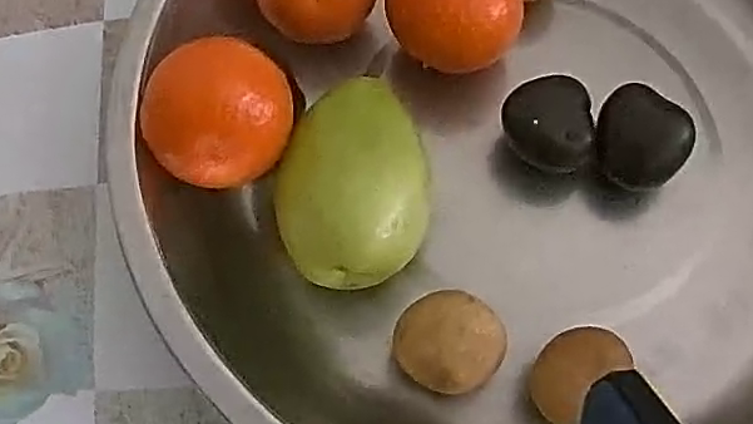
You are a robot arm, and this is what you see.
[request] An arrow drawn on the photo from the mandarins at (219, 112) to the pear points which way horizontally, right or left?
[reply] right
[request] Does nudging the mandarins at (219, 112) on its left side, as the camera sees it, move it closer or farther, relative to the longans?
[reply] closer
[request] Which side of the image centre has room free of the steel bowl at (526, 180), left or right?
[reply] left
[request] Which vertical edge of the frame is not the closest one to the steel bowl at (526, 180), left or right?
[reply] left
